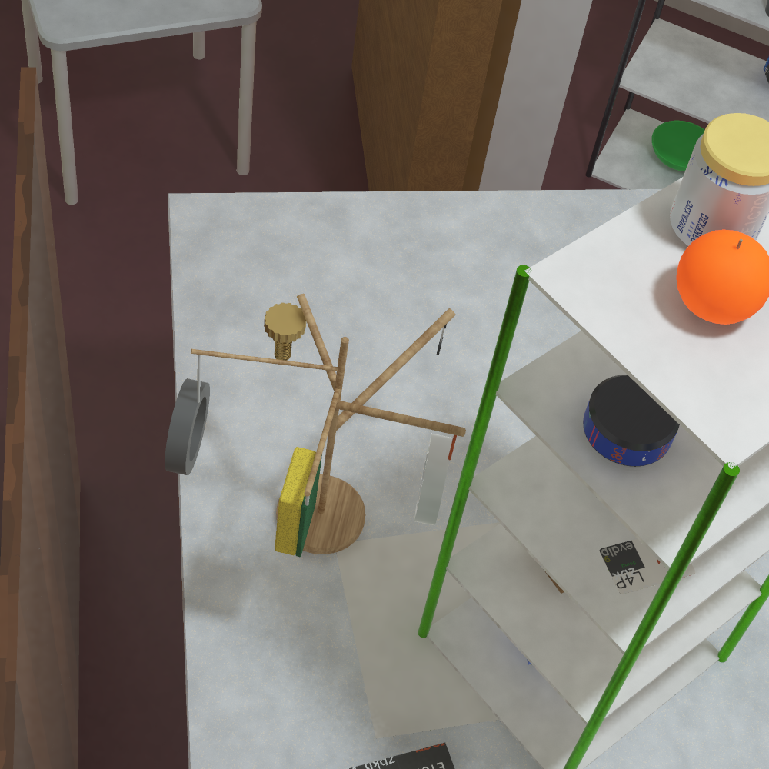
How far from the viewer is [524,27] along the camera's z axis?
8.929ft

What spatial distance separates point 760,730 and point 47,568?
3.005 feet

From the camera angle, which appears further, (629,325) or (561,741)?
(561,741)

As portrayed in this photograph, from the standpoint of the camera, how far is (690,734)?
1.802 m

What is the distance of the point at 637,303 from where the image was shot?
1283 mm

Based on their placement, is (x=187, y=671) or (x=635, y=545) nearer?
(x=635, y=545)

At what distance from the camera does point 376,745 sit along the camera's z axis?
175.3 cm

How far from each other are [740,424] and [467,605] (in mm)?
714

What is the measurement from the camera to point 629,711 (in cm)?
180.5

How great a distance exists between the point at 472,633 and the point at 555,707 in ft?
0.437

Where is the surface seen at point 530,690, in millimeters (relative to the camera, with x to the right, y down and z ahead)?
(174, 366, 1807)

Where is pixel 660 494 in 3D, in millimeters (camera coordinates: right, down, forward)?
(252, 100, 1377)

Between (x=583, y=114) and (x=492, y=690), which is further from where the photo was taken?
(x=583, y=114)

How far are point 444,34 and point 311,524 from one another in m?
1.023

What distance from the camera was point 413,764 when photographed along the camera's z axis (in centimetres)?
170.6

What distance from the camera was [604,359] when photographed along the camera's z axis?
146.2 centimetres

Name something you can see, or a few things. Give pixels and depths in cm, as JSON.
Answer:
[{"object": "bolt", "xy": [284, 327], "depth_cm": 171.7}]

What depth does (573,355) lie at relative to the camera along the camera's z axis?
4.791 feet
